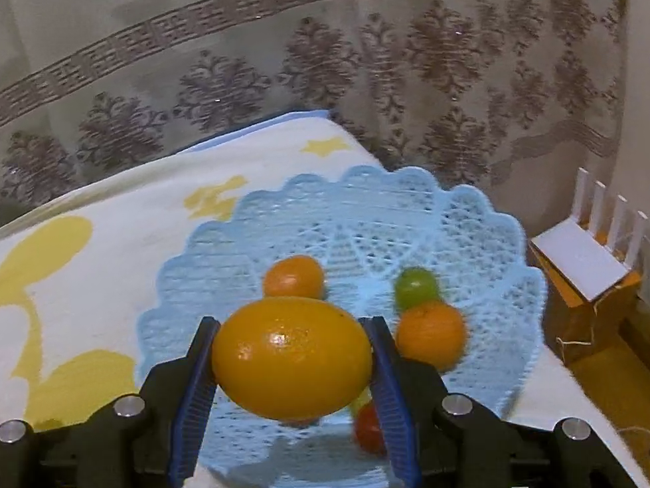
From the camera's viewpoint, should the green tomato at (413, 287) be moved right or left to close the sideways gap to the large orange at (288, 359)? left
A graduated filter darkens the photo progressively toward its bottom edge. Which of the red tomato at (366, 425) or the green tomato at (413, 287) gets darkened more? the red tomato
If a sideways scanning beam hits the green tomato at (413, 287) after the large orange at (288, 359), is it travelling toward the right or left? right
